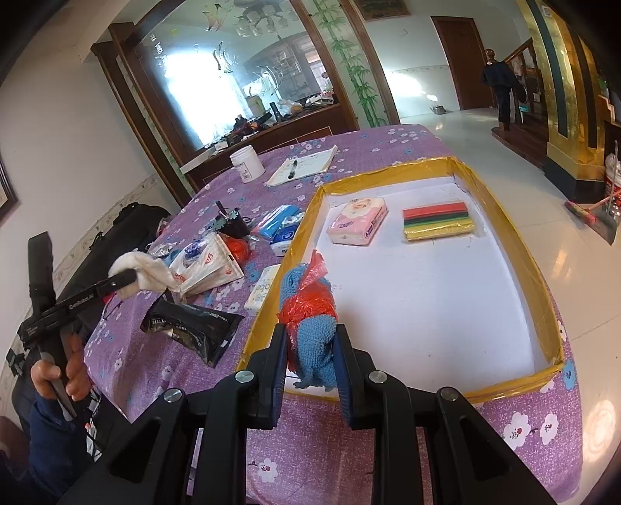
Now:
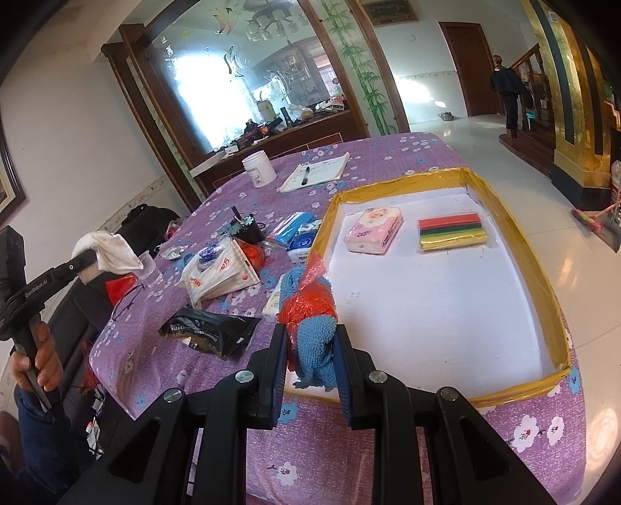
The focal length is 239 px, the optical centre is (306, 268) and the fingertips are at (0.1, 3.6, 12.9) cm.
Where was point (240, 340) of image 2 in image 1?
[227, 336]
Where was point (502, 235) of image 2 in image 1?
[490, 224]
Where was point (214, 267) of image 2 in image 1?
[198, 262]
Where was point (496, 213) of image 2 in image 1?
[484, 201]
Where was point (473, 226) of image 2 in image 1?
[460, 215]
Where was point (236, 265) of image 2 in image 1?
[219, 260]
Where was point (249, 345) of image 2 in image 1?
[233, 340]
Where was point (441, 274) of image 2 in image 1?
[427, 265]
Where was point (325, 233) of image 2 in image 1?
[307, 225]
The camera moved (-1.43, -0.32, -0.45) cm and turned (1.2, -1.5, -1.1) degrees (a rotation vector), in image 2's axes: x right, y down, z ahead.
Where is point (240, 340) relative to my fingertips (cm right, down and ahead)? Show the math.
In image 1: (227, 336)
Lens distortion: too large to triangulate
Depth by eye ≈ 26.5 cm
Right of the camera ≈ -7.7 cm
Down from the camera ≈ 8.4 cm
From the fingertips = (right, down, depth) - fingertips = (-7.7, 8.4, 26.5) - (0.1, 3.6, 12.9) = (-7.8, 4.8, 13.6) cm
Between the fingers? no
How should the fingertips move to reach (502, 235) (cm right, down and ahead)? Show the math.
In image 1: (490, 224)
Lens distortion: too large to triangulate
Depth by eye ≈ 20.3 cm
Right of the camera ≈ 22.5 cm
Down from the camera ≈ -3.8 cm
From the fingertips = (right, down, depth) - fingertips = (22.5, -3.8, 20.3) - (0.1, 3.6, 12.9) = (22.4, -7.4, 7.4) cm
Between the fingers? no
